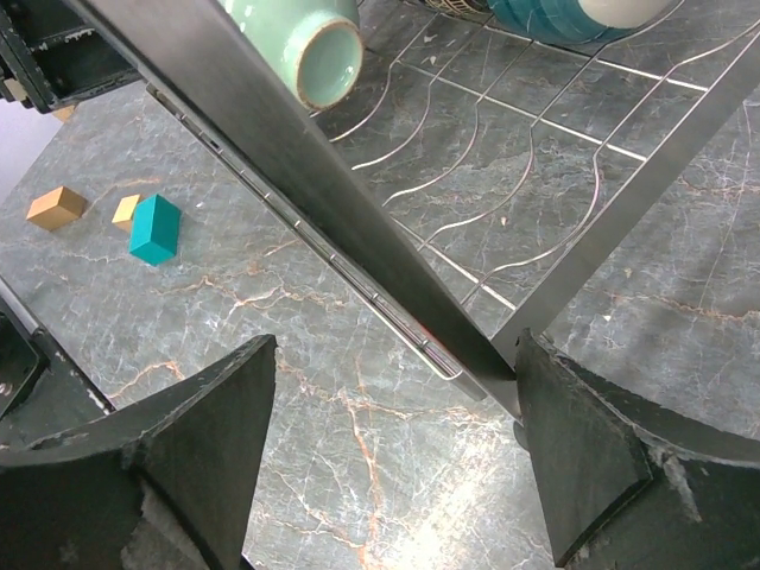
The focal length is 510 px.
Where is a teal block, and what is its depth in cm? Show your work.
Location: (156, 213)
Edge pixels: (151, 264), (159, 196)
Apparent span = sqrt((159 - 151)^2 + (264 - 196)^2) = 68 px
True span: about 5.6 cm
Depth = focal length * true span / apparent span = 510 * 5.6 / 68 = 42.0 cm
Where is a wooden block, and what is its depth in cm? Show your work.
Location: (57, 208)
Edge pixels: (30, 221), (81, 196)
Apparent span = sqrt((81 - 30)^2 + (221 - 196)^2) = 57 px
True span: about 5.8 cm
Depth = focal length * true span / apparent span = 510 * 5.8 / 57 = 51.9 cm
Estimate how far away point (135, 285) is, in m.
0.420
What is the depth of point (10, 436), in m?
0.402
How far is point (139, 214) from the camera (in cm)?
41.8
